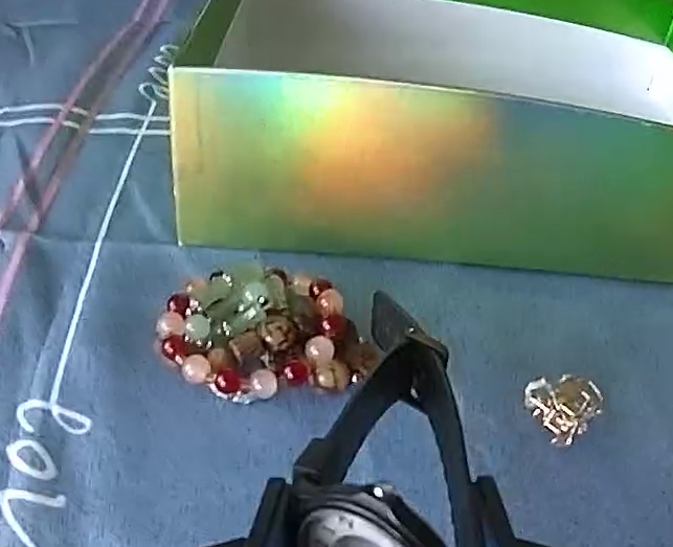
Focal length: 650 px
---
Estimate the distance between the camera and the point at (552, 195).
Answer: 213 mm
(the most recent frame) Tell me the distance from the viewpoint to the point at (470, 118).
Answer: 193 mm
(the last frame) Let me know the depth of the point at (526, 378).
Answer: 202 mm
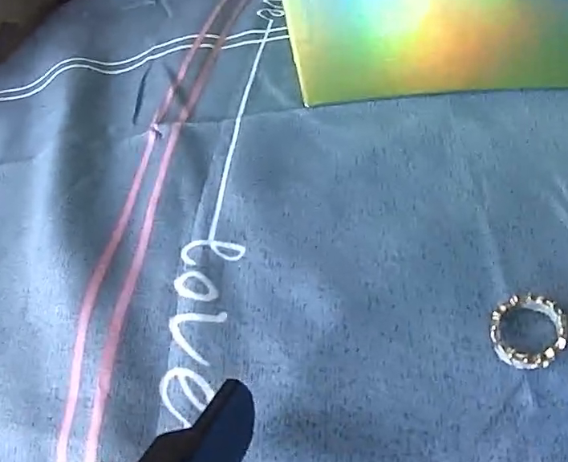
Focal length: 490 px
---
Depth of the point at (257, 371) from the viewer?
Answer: 136 mm
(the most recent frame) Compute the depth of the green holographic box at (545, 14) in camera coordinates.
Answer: 159 mm
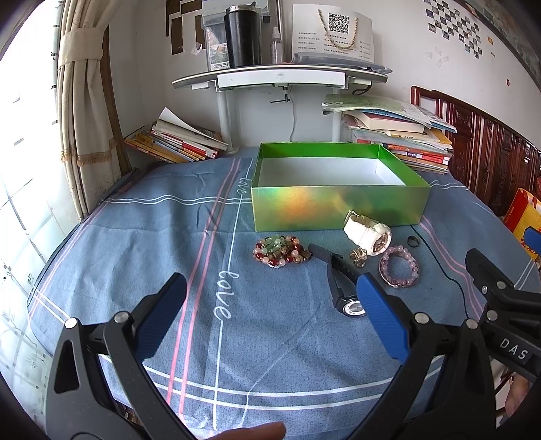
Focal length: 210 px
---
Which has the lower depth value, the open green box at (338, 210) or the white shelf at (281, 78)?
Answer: The open green box
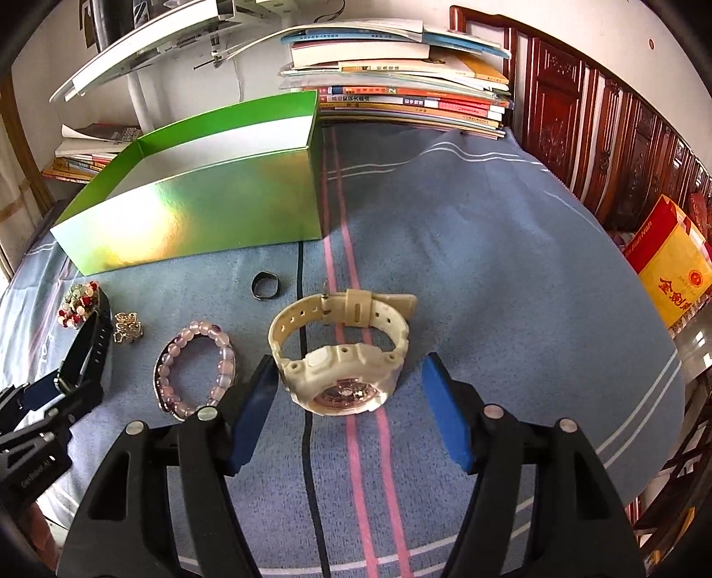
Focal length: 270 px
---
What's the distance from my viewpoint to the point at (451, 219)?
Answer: 202 mm
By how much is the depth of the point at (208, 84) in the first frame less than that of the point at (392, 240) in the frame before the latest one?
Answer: 77 mm
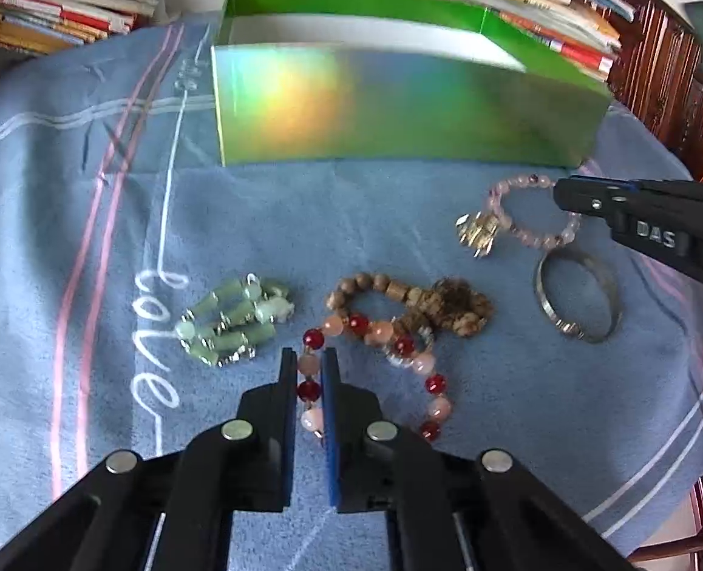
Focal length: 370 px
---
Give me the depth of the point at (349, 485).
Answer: 69 mm
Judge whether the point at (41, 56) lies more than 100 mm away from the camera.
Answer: Yes
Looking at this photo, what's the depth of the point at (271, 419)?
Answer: 83 mm
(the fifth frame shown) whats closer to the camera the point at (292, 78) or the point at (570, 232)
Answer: The point at (292, 78)
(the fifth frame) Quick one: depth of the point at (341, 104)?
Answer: 177 mm
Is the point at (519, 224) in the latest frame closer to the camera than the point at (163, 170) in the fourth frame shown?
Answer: Yes
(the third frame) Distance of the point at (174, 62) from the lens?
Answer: 494 mm
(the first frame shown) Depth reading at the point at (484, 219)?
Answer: 221 mm
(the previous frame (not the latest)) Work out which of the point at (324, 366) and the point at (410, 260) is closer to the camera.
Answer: The point at (324, 366)
